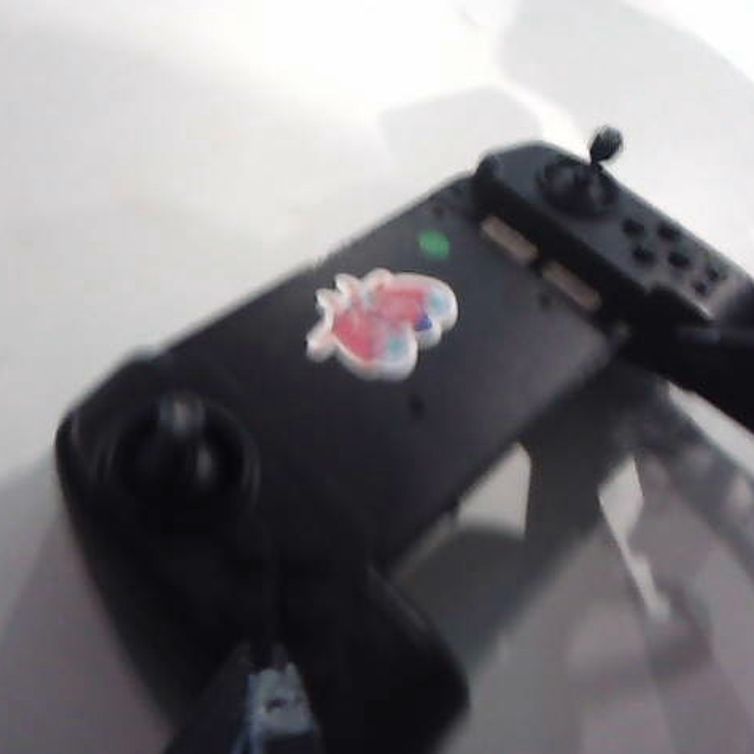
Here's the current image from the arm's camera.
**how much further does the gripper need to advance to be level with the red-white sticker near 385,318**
Roughly 13 cm.

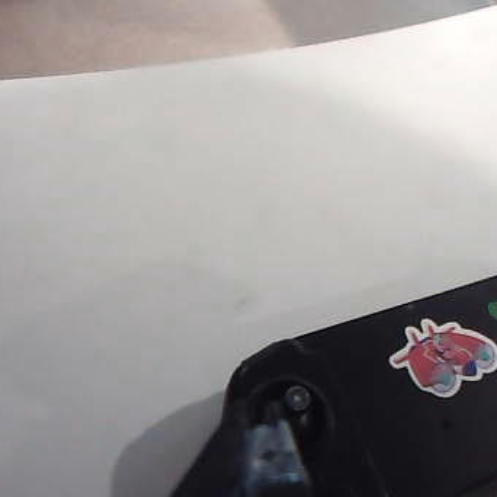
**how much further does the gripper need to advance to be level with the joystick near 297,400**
Roughly 11 cm.

